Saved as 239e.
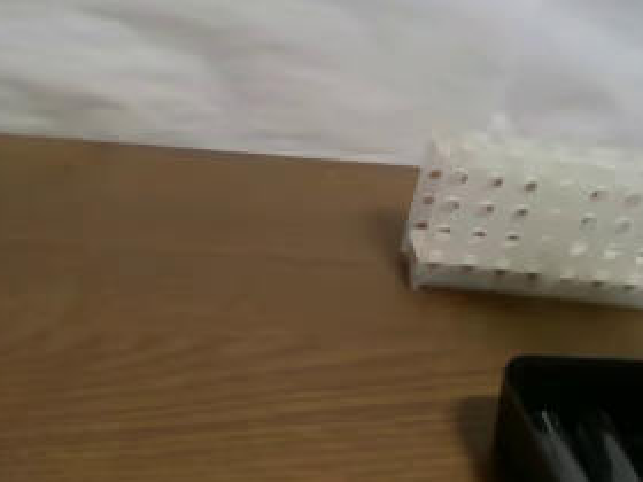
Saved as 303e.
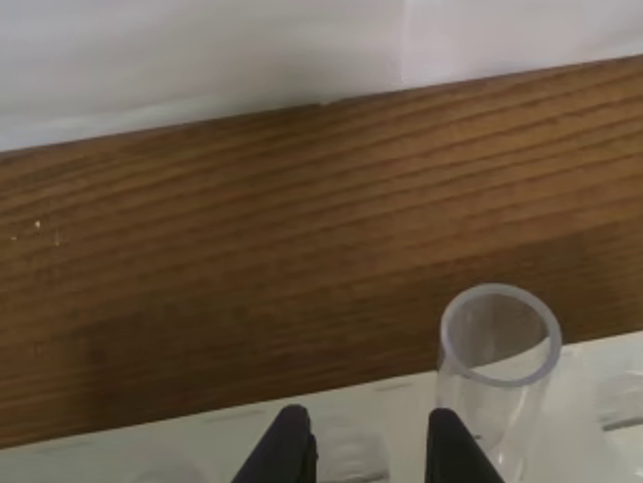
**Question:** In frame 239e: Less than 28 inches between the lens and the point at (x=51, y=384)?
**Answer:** yes

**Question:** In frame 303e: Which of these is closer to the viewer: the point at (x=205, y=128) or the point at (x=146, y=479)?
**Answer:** point at (x=146, y=479)

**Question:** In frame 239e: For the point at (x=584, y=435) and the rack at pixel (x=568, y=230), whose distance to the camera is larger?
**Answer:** rack at pixel (x=568, y=230)

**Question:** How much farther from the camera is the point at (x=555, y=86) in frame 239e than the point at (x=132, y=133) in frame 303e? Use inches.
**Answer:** 14.6

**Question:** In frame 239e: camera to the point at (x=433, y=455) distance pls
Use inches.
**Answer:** 14.1

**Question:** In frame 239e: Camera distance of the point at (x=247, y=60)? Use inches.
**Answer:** 23.7

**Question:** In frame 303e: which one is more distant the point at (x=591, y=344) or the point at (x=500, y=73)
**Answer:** point at (x=500, y=73)

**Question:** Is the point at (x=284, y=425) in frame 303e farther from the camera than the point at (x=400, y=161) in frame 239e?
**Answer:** no

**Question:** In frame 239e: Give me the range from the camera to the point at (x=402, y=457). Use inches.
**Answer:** 13.9

